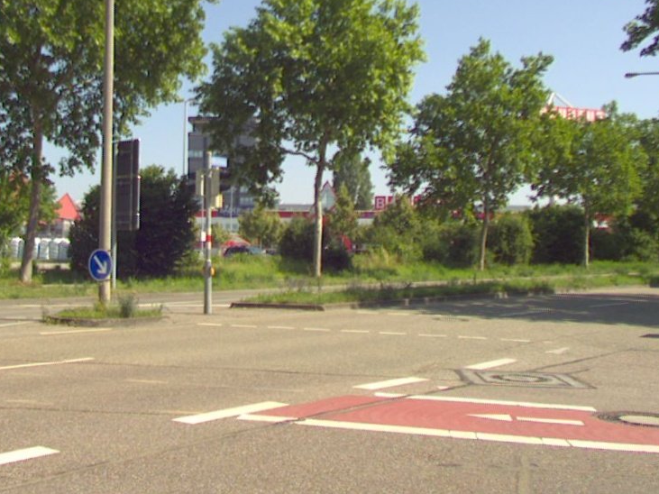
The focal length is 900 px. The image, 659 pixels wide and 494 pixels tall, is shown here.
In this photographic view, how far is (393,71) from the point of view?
36.4 metres

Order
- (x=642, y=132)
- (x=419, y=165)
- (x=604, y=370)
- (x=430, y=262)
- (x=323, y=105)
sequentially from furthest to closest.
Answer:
1. (x=642, y=132)
2. (x=430, y=262)
3. (x=419, y=165)
4. (x=323, y=105)
5. (x=604, y=370)

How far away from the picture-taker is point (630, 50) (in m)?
27.6

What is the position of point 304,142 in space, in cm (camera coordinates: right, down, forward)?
(-115, -427, 3845)

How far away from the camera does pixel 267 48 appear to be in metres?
34.9

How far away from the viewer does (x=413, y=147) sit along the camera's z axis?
48846 millimetres

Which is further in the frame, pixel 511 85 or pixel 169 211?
pixel 511 85

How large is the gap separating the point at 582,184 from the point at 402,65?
30.0 m

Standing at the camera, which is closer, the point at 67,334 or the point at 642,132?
the point at 67,334

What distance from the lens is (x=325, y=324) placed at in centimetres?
2020

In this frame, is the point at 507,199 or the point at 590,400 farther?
the point at 507,199

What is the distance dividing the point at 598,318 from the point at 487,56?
26148 mm

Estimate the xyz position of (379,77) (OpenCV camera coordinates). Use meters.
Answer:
(1.70, -6.02, 33.70)

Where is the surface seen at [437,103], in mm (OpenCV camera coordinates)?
(5474, -7395, 49098)

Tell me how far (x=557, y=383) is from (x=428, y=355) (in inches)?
115

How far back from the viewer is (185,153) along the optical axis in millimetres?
68606

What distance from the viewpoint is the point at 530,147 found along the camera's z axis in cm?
4712

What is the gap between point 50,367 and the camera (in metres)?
11.8

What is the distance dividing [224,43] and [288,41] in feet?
11.1

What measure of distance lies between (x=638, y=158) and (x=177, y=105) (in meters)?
39.6

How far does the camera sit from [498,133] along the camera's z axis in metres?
47.5

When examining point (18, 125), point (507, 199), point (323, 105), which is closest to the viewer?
point (18, 125)

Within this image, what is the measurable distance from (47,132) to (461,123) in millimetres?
28307
